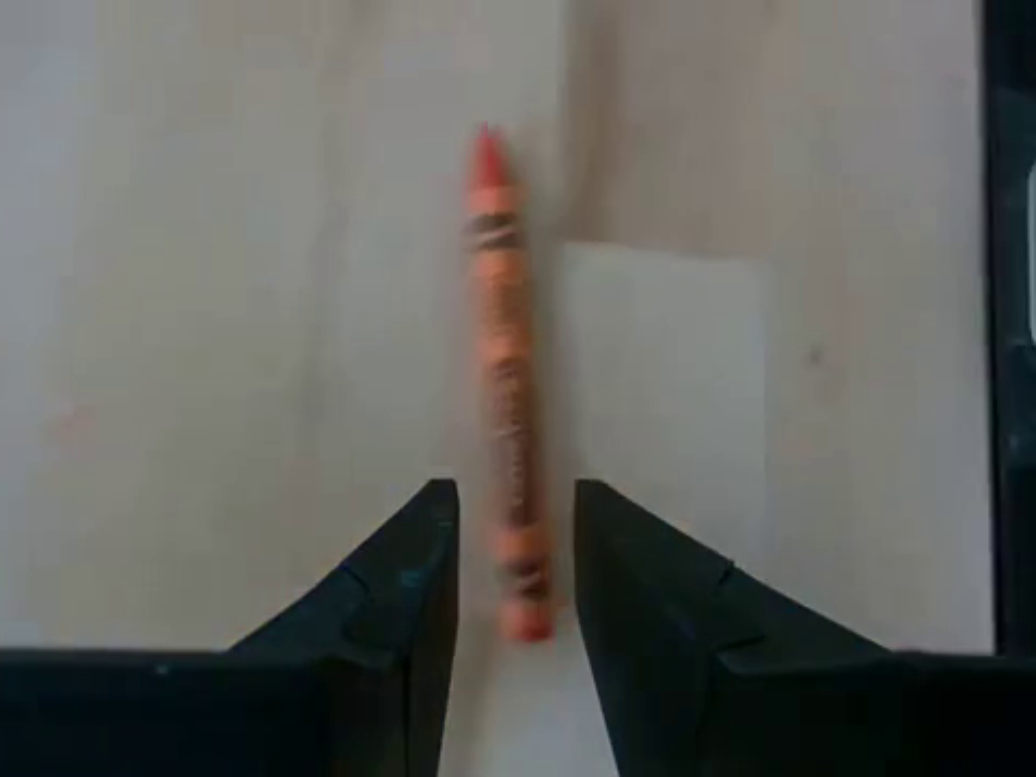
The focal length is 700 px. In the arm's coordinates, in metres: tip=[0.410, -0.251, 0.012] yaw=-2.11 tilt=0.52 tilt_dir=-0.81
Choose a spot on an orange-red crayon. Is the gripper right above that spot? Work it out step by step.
Orange-red crayon: at (503, 370)
Spot straight below the gripper: (506, 514)
Offset right in the picture ≈ 0.000 m
Offset up in the picture ≈ 0.026 m
Picture right, in the arm's axes = (cos(yaw), sin(yaw)) = (cos(-2.11), sin(-2.11)) = (-0.513, -0.858)
Picture up, in the arm's axes = (-sin(yaw), cos(yaw)) = (0.858, -0.513)
Move = offset right × picture right + offset up × picture up = 0.000 × (-0.513, -0.858) + 0.026 × (0.858, -0.513) = (0.022, -0.013) m
New position = tip + move = (0.410, -0.251) + (0.022, -0.013) = (0.432, -0.264) m
Length of the move = √(0.022² + (-0.013)²) = 0.026 m
Lined up (within 0.02 m)? 0.026 ≥ 0.02, so no
